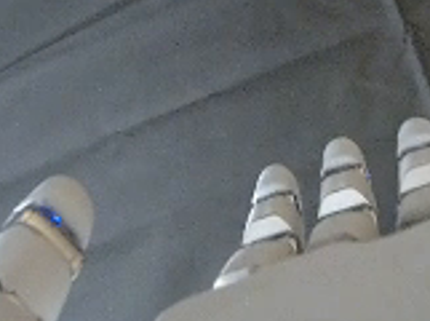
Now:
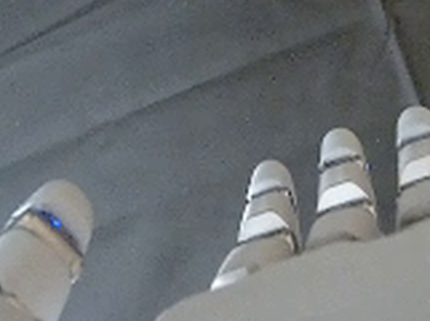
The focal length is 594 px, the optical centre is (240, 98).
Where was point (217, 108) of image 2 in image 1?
[231, 118]
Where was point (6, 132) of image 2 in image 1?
[16, 142]
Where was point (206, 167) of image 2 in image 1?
[220, 178]
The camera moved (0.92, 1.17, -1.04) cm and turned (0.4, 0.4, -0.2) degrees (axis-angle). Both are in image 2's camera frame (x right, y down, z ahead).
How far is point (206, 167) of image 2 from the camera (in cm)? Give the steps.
In image 1: (220, 178)
Lens distortion: small, but non-square pixels can throw off triangulation
Depth by eye: about 55.2 cm
